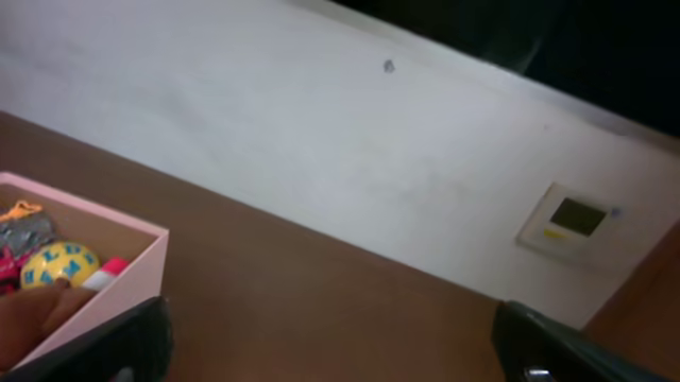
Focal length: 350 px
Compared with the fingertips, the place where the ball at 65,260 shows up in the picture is higher.
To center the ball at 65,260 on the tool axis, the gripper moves 273 millimeters to the left and 135 millimeters down.
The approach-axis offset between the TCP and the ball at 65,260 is 207 millimeters.
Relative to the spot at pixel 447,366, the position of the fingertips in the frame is higher.
